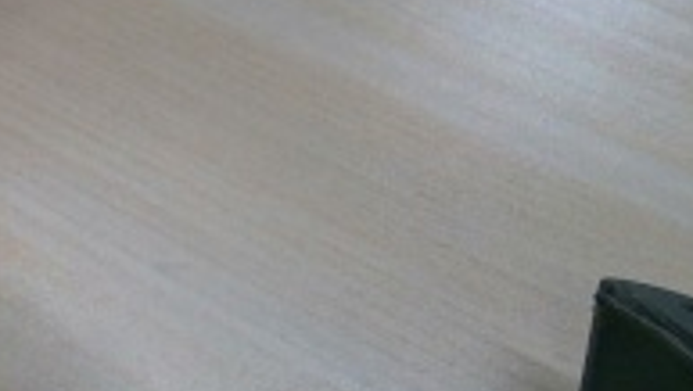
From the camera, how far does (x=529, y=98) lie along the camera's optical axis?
0.143 meters

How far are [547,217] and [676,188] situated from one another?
2.3cm

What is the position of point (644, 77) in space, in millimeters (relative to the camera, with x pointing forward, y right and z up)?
(150, 51, 20)

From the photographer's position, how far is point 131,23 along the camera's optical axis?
0.468 feet

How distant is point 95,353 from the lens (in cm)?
10.6

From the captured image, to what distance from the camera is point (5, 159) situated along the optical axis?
0.123 meters

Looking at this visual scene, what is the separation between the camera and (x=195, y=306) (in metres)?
0.113

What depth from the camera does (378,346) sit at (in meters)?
0.114

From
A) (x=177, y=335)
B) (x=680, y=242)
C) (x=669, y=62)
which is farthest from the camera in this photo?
(x=669, y=62)

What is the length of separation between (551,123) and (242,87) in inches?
2.07

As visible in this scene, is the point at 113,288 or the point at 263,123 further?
the point at 263,123

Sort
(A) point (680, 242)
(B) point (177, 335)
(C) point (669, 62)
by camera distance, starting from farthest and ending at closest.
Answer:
(C) point (669, 62)
(A) point (680, 242)
(B) point (177, 335)

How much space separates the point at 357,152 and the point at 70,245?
0.049m

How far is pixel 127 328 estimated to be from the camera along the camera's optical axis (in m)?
0.109

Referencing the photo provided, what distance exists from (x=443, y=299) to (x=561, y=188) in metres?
0.029

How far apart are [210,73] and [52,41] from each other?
0.030 m

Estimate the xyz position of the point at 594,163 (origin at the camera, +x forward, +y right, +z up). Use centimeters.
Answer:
(13.7, 3.9, 0.5)

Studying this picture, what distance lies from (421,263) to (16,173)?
66 mm

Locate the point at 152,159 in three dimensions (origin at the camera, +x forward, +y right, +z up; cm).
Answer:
(12.6, -3.2, 0.6)

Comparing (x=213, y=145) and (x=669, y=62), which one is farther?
(x=669, y=62)

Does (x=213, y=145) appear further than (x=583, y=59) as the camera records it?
No

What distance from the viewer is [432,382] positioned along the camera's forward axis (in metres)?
0.112

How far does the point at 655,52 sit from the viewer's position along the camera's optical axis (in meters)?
0.153
